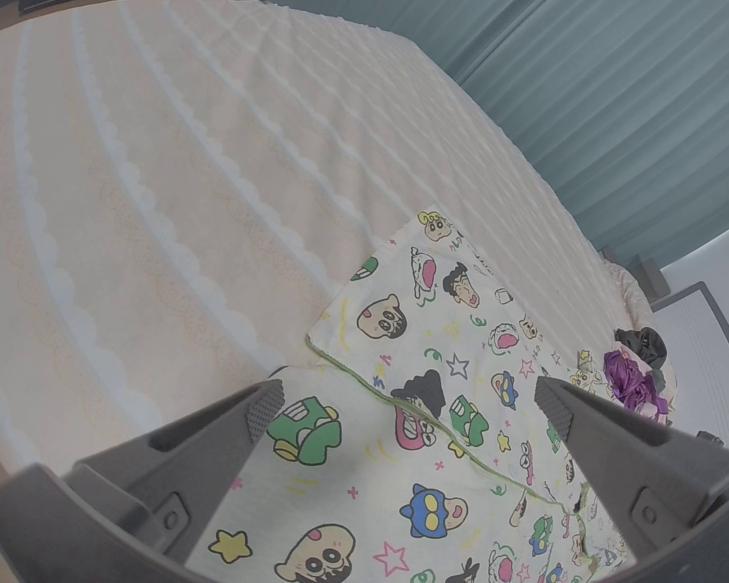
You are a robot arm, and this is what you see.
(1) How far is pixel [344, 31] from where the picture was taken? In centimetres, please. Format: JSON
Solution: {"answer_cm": 51.5}
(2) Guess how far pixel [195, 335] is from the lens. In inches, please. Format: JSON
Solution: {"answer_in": 6.2}
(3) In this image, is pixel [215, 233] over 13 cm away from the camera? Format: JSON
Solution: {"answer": true}
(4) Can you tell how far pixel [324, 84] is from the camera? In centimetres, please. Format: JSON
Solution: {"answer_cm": 34.5}
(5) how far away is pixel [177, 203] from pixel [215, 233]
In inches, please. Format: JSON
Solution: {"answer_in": 1.5}
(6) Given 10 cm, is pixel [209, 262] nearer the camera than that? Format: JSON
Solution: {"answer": false}
